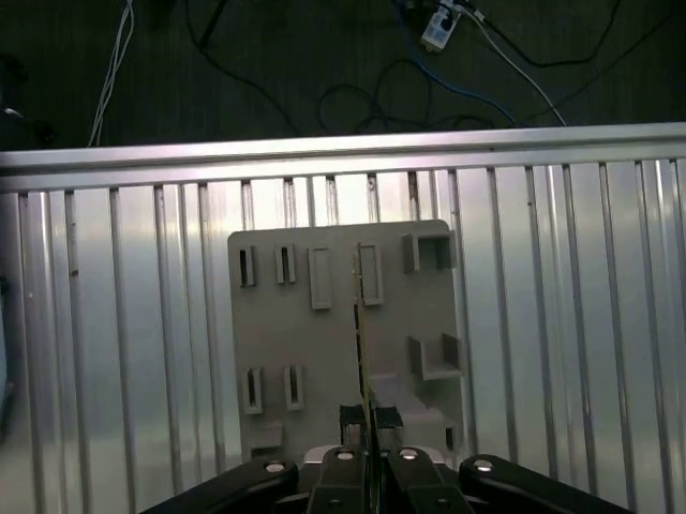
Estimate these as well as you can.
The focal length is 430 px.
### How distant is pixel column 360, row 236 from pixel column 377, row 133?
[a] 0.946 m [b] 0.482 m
[a]

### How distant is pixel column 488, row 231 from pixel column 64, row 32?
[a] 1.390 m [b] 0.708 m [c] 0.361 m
[a]

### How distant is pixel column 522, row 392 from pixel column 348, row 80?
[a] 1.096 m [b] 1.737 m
[a]

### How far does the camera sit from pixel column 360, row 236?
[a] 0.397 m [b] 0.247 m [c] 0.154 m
[a]

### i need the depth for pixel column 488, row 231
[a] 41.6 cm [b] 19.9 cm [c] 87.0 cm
[a]

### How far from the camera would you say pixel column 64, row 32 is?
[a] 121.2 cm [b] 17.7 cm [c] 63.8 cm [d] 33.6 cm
[a]

